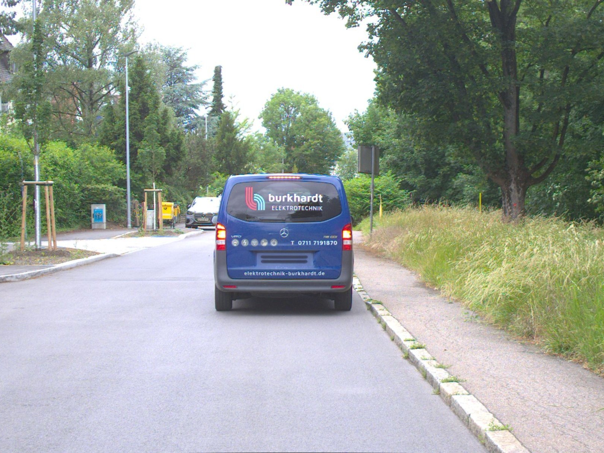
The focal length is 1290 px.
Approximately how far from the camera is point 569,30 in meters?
36.2

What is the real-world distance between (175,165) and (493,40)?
30934 millimetres

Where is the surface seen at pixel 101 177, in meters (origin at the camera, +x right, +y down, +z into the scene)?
(-9.39, -2.27, 60.60)

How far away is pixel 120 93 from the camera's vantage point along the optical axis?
7305cm

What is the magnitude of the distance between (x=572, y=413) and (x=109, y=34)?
222ft

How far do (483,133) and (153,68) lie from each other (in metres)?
29.7

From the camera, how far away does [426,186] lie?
72774mm

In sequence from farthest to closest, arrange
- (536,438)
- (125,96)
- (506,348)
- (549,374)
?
(125,96)
(506,348)
(549,374)
(536,438)

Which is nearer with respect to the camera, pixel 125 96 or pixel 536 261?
pixel 536 261

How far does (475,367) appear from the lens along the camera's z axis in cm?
1110

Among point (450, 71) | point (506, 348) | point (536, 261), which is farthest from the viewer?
point (450, 71)

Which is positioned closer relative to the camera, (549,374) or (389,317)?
(549,374)

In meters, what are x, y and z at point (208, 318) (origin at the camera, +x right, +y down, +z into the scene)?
(-1.19, 1.17, 16.57)

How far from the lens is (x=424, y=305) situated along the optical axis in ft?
58.1

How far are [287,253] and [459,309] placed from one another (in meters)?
2.49

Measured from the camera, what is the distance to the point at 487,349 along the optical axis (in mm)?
12453

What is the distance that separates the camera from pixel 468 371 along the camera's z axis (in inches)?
426

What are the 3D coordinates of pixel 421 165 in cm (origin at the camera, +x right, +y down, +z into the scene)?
(652, -331, 7045)

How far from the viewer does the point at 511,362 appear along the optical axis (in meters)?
11.4

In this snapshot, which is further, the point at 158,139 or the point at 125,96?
the point at 125,96

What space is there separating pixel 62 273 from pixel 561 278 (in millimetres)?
15473

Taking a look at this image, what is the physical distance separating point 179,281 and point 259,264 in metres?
7.64

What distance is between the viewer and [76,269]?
27177 millimetres
